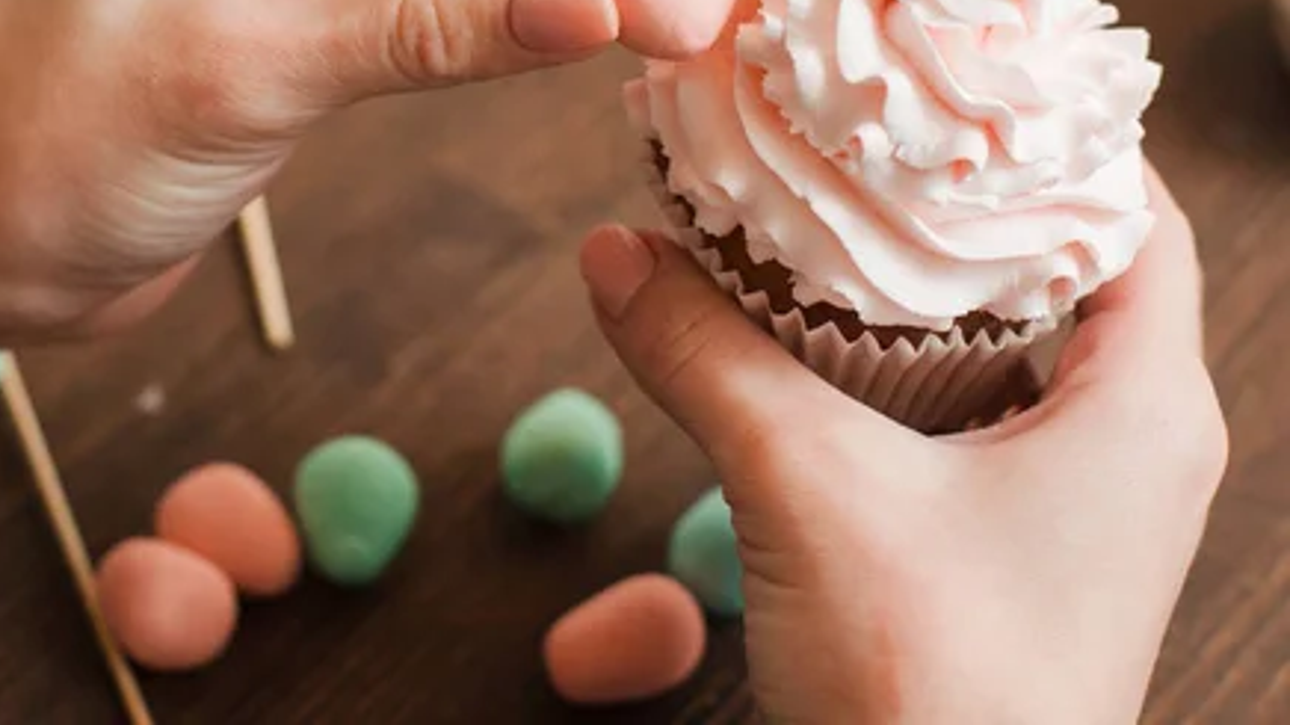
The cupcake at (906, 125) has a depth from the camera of 38.1 centimeters.
